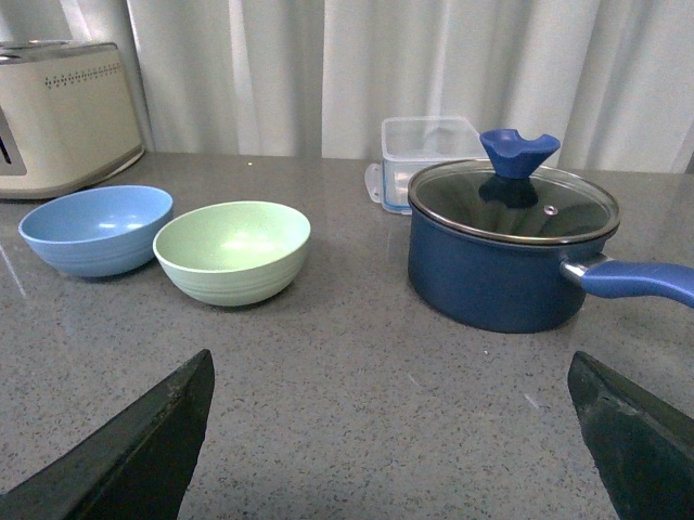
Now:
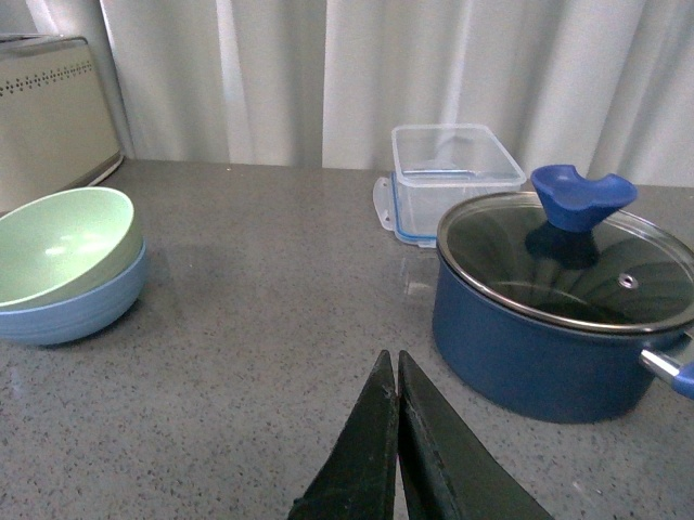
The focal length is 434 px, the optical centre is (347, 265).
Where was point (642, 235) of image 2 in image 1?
[572, 187]
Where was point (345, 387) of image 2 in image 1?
[334, 309]
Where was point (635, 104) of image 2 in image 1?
[598, 98]
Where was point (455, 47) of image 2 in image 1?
[437, 48]
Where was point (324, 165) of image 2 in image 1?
[323, 155]
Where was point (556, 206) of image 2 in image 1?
[497, 155]
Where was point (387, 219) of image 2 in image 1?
[376, 194]
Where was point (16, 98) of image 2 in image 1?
[60, 90]
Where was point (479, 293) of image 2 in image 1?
[439, 223]
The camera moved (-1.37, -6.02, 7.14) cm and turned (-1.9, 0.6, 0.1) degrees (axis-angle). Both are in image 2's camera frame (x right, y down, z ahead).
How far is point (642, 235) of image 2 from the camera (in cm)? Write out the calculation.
In image 1: (572, 187)
Lens distortion: small
Without the rotation = (572, 187) rotated by (1.9, -0.6, -0.1) degrees = (568, 172)
Parallax in x = 568 − 642 = -74 px
Pixels from centre = 568 − 347 = 221 px
Depth = (focal length × move right − pixels from centre × move ahead) / parallax = (434 × (-1.37) − 221 × 7.14) / (-74) = (-594.58 − 1577.94) / (-74) = -2172.52 / (-74) = 29.4 cm
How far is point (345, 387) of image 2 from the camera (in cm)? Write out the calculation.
In image 1: (334, 309)
Lens distortion: small
Without the rotation = (334, 309) rotated by (1.9, -0.6, -0.1) degrees = (330, 295)
Parallax in y = 295 − 387 = -92 px
Pixels from centre = 295 − 265 = 30 px
Depth = (focal length × move down − pixels from centre × move ahead) / parallax = (434 × (-6.02) − 30 × 7.14) / (-92) = (-2612.68 − 214.2) / (-92) = -2826.88 / (-92) = 30.7 cm
